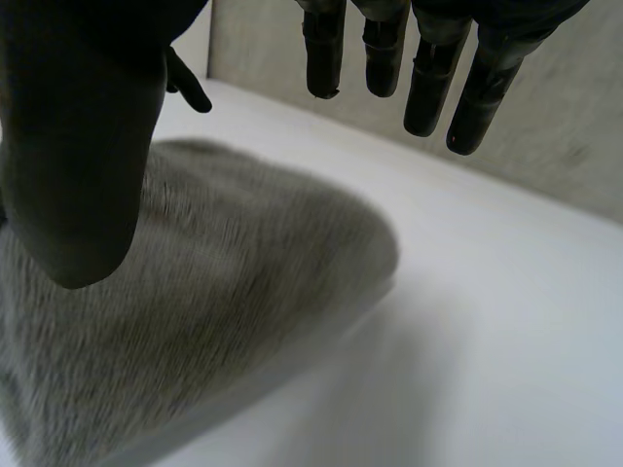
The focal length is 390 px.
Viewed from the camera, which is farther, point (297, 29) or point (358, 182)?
point (297, 29)

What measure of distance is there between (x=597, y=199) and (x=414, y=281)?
0.375 meters

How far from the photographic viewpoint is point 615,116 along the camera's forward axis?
0.515m

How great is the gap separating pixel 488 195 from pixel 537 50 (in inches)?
8.53

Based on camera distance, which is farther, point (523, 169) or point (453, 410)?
point (523, 169)

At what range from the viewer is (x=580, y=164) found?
55.2 cm

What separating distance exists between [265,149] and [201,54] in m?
0.449

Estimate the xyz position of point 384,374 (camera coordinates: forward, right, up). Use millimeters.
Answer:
(285, 57, -107)

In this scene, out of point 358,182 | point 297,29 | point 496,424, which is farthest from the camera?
point 297,29

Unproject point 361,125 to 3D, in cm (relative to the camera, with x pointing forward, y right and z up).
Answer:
(73.4, 10.3, 20.2)

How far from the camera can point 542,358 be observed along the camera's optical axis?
0.321 meters

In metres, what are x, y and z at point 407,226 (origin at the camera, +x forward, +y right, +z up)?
(0.459, 0.119, 0.005)

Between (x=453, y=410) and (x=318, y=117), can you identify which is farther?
(x=318, y=117)

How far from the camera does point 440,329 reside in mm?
329

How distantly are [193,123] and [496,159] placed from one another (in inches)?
19.48

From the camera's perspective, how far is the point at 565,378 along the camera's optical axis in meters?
0.309

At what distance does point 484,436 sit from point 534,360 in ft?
0.314

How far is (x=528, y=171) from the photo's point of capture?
1.948 ft

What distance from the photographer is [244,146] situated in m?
0.586

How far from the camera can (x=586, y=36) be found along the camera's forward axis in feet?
1.674

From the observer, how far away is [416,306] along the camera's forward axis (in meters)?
0.346

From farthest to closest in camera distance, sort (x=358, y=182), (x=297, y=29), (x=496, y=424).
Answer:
(x=297, y=29)
(x=358, y=182)
(x=496, y=424)

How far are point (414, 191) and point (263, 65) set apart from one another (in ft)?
1.614
